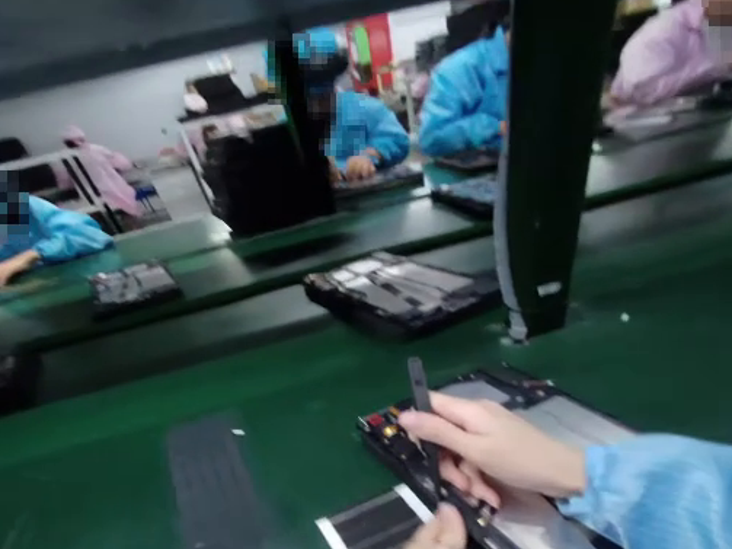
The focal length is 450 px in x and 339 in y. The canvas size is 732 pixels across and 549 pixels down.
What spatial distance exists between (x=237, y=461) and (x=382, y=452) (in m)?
0.129

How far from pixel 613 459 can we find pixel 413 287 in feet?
1.306

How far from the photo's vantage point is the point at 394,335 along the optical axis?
1.689 ft

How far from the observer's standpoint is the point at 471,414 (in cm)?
27.6

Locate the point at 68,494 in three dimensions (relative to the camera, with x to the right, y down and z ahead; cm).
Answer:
(-25.4, 24.6, 31.6)

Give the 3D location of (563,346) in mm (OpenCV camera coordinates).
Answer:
(191, 96, 467)

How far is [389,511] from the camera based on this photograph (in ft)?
0.921

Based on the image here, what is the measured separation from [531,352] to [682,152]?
1987 millimetres

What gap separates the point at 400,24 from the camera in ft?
17.720

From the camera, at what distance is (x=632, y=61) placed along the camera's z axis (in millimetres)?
1919

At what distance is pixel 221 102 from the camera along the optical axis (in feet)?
11.096

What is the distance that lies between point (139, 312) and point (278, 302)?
0.786 ft

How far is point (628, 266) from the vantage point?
2.152ft

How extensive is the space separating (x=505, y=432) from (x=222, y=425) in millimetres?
260

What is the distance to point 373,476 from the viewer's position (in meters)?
0.310

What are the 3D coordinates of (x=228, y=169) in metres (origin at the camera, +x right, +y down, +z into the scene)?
(-0.293, -0.284, 0.992)

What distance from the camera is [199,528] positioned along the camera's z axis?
277mm
